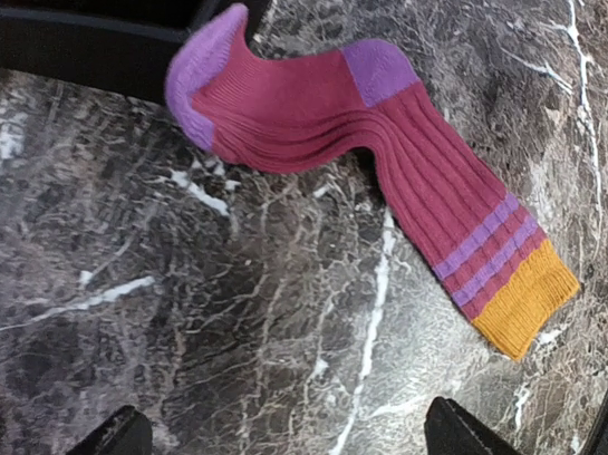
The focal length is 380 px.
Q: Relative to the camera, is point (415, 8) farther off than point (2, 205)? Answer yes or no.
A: yes
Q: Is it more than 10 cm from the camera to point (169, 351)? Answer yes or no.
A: yes
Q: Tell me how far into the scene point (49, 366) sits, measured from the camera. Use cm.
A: about 18 cm
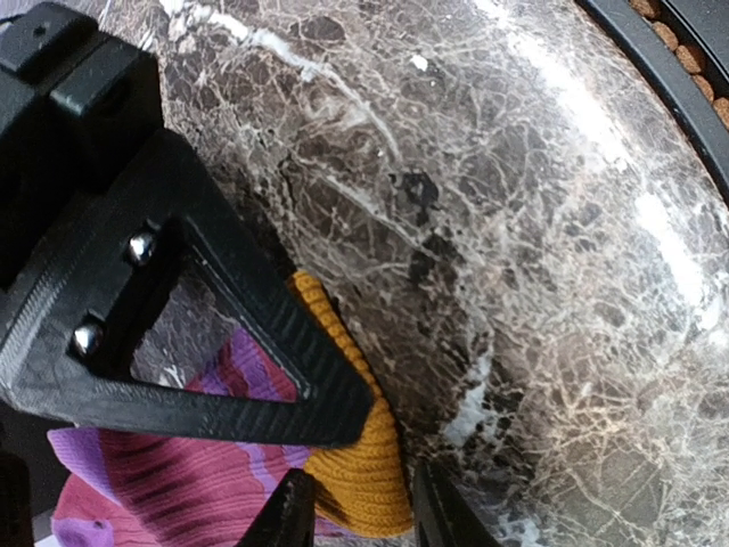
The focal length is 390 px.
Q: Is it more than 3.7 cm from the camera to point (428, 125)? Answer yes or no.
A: yes
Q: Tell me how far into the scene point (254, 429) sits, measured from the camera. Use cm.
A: about 8 cm
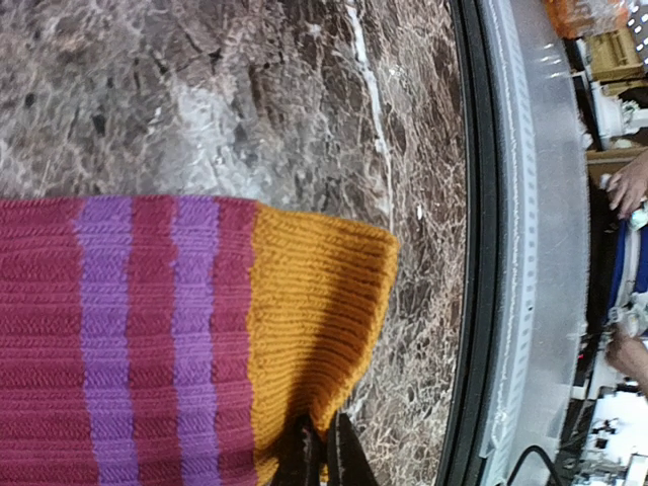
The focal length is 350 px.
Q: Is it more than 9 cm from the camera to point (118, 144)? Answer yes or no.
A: no
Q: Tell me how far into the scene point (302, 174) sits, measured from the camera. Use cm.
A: about 10 cm
